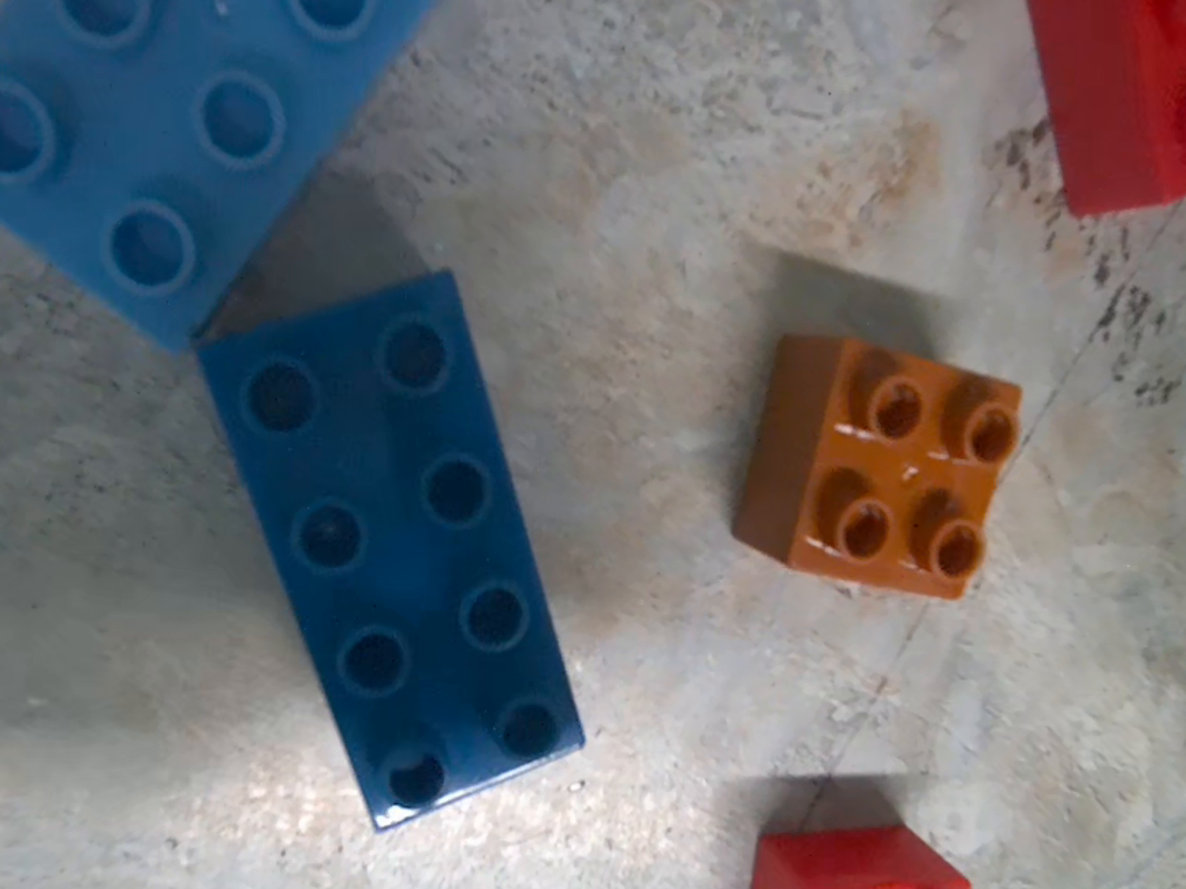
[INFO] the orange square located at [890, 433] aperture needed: 3.7 centimeters
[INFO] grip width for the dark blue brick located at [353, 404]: 3.1 centimeters
